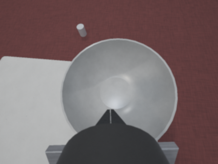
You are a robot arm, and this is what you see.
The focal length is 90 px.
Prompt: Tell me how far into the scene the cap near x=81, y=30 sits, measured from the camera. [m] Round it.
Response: Approximately 0.24 metres.

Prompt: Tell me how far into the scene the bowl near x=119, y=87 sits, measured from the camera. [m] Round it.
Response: Approximately 0.20 metres.

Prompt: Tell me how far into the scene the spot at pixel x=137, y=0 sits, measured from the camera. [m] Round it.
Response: Approximately 0.29 metres.

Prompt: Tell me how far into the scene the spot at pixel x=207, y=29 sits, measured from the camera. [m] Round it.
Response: Approximately 0.24 metres.

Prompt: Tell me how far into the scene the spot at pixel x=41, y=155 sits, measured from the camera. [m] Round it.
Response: Approximately 0.18 metres.

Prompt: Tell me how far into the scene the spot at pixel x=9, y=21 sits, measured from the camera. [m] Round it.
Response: Approximately 0.31 metres.

